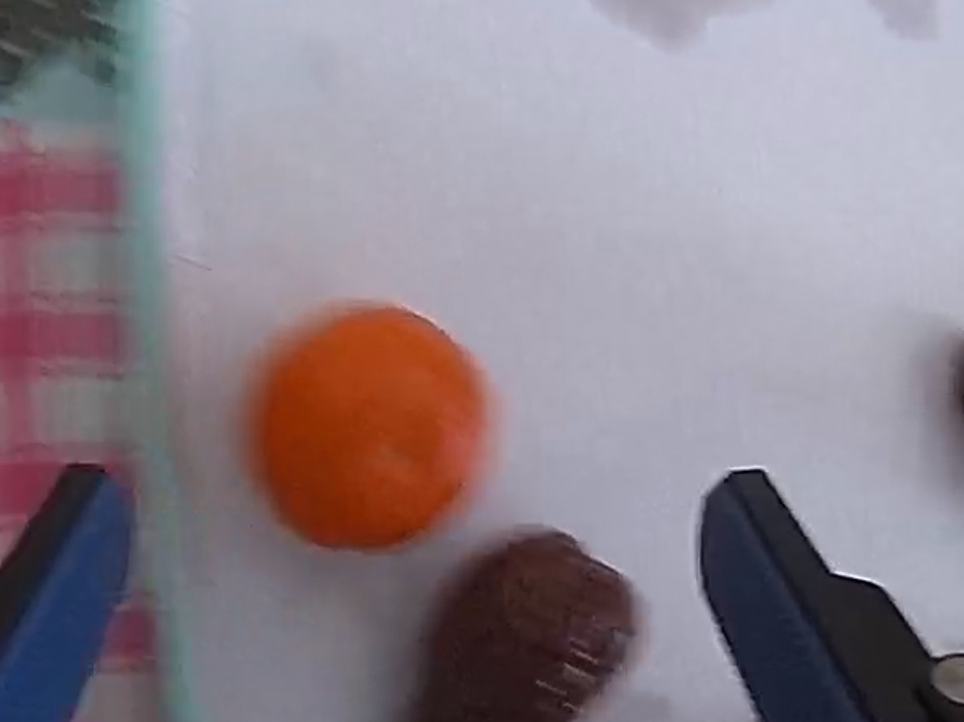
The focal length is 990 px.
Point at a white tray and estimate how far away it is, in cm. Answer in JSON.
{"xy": [437, 65], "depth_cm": 19.3}
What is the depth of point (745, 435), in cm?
19.0
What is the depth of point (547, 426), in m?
0.180
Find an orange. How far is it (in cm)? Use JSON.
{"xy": [366, 414], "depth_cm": 14.2}
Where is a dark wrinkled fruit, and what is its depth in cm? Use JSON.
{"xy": [536, 626], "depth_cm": 14.3}
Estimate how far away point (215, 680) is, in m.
0.155
